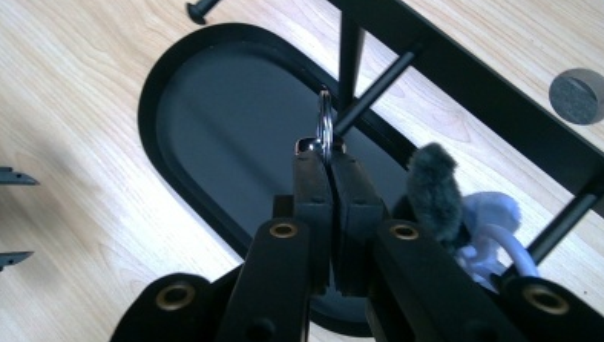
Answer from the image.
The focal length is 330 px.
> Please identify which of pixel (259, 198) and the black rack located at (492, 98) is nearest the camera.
black rack located at (492, 98)
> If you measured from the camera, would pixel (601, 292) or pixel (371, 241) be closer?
pixel (371, 241)
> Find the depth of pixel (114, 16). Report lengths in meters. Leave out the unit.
0.327
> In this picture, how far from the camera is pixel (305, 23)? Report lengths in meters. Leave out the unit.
0.310
